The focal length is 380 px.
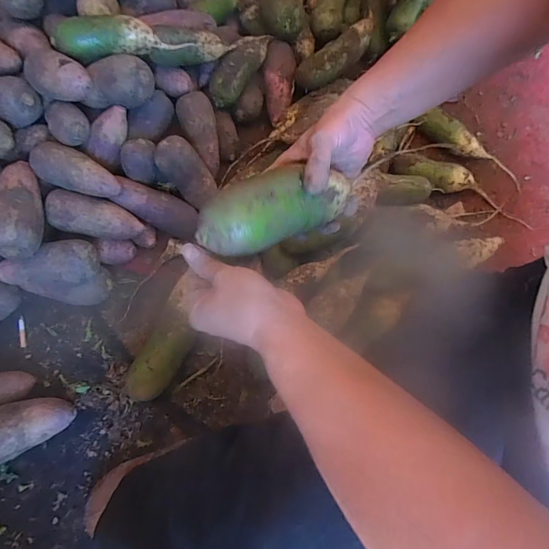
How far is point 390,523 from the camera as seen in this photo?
180 millimetres

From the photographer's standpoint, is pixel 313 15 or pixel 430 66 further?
pixel 313 15

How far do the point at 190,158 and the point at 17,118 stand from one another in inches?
10.93

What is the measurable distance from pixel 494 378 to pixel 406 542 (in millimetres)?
526

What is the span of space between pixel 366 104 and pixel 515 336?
0.49m

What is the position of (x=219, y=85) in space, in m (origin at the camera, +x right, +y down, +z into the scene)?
(-0.105, -0.363, 0.730)

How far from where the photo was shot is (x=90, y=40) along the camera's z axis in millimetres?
605

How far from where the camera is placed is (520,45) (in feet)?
1.00

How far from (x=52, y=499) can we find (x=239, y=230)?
0.60m

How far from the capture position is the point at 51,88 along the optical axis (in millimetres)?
589

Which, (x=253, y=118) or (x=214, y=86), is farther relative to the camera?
(x=253, y=118)

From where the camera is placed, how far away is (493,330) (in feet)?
2.07

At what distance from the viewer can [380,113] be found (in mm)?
356

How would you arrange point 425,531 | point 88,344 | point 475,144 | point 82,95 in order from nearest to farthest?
point 425,531 → point 82,95 → point 88,344 → point 475,144

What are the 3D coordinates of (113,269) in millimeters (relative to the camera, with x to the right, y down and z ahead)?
(-304, -10, 719)

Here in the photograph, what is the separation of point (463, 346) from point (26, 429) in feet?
2.31

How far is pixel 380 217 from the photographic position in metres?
0.63

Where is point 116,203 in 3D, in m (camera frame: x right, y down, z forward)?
(-0.274, -0.123, 0.660)

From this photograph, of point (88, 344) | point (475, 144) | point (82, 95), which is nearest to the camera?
point (82, 95)

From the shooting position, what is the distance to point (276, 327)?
0.26 m

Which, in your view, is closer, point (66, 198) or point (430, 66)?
point (430, 66)

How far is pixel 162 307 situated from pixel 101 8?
54.1cm

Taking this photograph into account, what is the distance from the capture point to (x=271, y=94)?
80.7 centimetres
